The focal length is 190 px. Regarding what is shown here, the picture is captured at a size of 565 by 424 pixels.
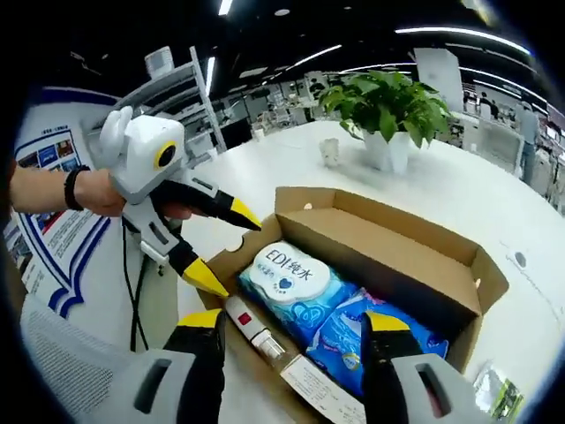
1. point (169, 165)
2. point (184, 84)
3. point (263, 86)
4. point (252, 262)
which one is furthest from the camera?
point (263, 86)

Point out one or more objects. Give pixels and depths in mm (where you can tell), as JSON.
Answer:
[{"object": "blue soft pack", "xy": [353, 329], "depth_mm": 150}, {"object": "small white cup", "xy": [329, 152], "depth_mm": 566}, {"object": "red label", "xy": [245, 320], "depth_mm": 211}, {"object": "potted green plant", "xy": [388, 102], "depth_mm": 331}, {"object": "green packet", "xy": [491, 389]}, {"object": "open cardboard shoe box", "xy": [458, 266]}]

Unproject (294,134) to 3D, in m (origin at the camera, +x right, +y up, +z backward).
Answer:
(0.015, 0.628, -1.154)

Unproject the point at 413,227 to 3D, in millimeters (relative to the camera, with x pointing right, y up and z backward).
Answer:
(197, 0, -258)

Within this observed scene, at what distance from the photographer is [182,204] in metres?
0.19

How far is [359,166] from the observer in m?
0.55

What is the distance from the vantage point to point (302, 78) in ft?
15.29

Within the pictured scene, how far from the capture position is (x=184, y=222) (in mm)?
529

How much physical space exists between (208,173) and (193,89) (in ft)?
7.92

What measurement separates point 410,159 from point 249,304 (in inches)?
25.97

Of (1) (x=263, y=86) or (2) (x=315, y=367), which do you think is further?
(1) (x=263, y=86)

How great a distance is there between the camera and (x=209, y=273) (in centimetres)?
15.5

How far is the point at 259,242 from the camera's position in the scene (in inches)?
10.52

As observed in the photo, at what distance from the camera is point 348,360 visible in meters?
0.13

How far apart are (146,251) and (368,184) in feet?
1.59

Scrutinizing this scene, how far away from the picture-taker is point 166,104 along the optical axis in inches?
79.00

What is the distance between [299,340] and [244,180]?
60.2 centimetres

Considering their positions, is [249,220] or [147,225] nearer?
[147,225]
